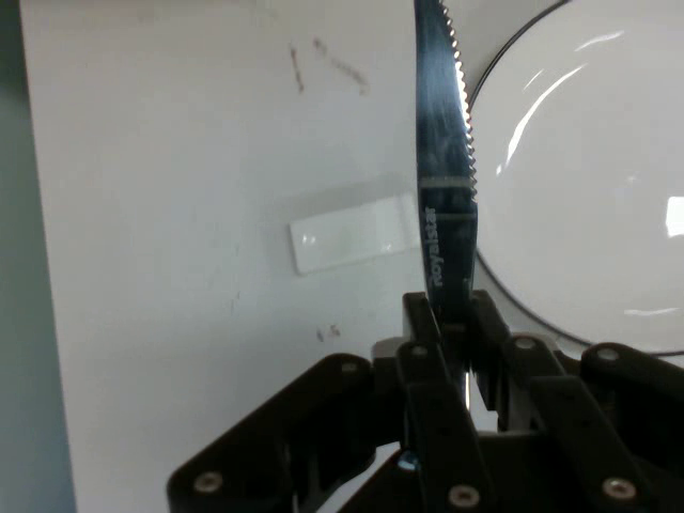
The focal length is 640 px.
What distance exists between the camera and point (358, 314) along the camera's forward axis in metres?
0.369

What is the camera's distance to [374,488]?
106 mm

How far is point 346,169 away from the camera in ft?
1.231

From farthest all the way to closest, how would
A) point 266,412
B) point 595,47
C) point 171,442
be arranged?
1. point 171,442
2. point 595,47
3. point 266,412

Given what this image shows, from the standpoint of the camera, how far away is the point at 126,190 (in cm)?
40.5

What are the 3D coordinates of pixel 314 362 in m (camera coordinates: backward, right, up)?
(-0.375, -0.016, -0.062)

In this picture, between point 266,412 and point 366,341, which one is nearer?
point 266,412

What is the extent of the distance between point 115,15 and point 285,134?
0.136 meters

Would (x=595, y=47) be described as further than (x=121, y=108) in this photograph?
No

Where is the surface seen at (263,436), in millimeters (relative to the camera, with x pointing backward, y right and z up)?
(-119, -15, -33)

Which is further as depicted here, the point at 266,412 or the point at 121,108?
the point at 121,108

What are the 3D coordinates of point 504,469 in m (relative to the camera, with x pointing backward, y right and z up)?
(-0.108, 0.027, -0.036)

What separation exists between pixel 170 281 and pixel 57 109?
0.135 meters

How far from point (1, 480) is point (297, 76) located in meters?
0.325

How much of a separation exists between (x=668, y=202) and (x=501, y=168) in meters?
0.086

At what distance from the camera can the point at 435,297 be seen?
19.0cm

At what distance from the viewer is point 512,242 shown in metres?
0.345

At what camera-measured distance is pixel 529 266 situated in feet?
1.126

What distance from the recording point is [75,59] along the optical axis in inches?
16.32

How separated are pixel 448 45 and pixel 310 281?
0.222 metres

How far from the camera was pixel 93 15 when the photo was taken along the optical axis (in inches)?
16.22

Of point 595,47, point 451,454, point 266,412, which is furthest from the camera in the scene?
point 595,47

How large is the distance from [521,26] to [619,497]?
1.046ft
